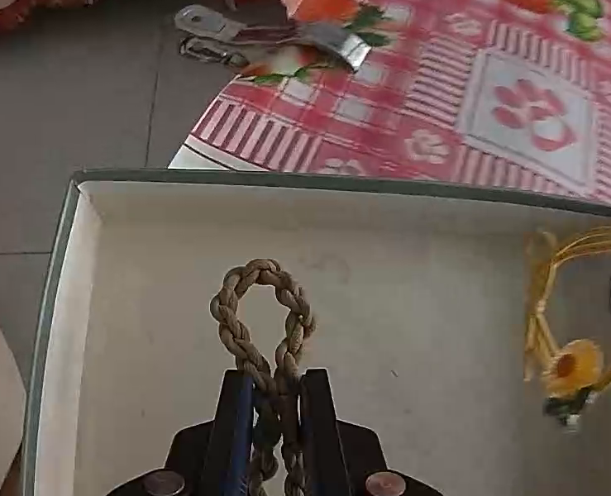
Report the depth value at the surface at (201, 0).
Options: 153.6cm | 94.9cm
94.9cm
Compare the depth of the surface at (415, 11) and the surface at (572, 274). Which is farther?
Options: the surface at (415, 11) | the surface at (572, 274)
the surface at (415, 11)
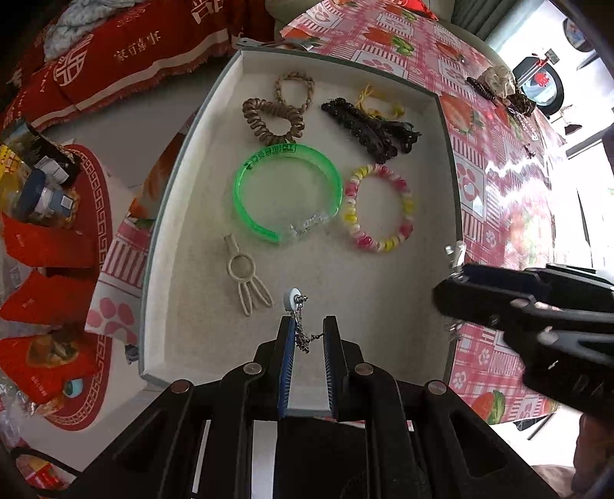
Report the depth value at the surface at (485, 316).
Options: 4.2cm | 8.2cm | 16.2cm
8.2cm
Compare the depth of the surface at (135, 136) and the surface at (197, 367). Which is farther?
Options: the surface at (135, 136) | the surface at (197, 367)
the surface at (135, 136)
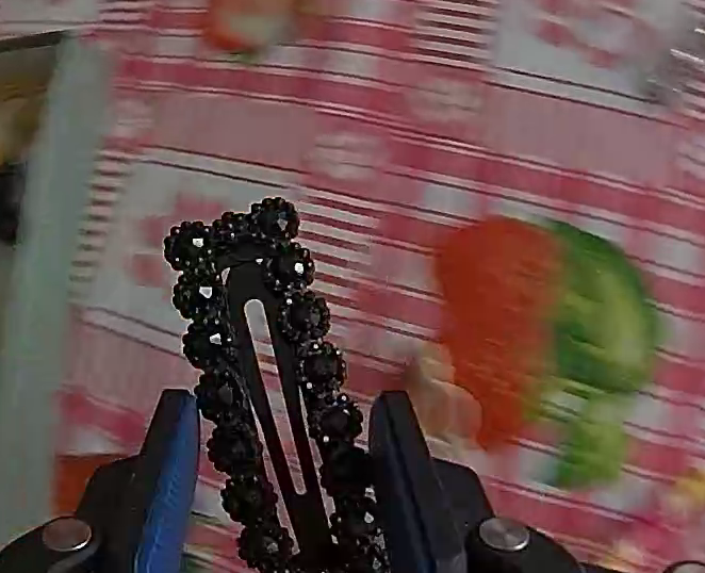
Report the depth value at the surface at (666, 547).
Options: 18.2cm | 9.9cm
18.2cm
Compare the depth of the surface at (646, 181) and the surface at (128, 521). Which is farther?
Options: the surface at (646, 181) | the surface at (128, 521)
the surface at (646, 181)
